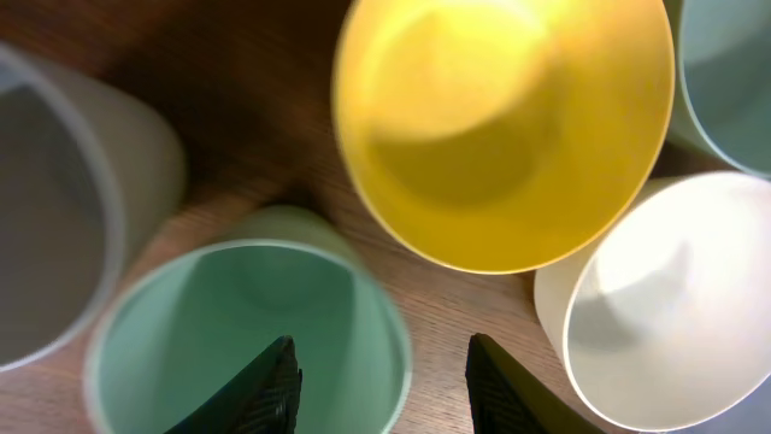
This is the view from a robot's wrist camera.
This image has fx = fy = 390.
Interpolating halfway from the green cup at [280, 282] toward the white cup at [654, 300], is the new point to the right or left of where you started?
right
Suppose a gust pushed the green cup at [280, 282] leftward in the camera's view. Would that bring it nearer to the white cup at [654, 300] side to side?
no
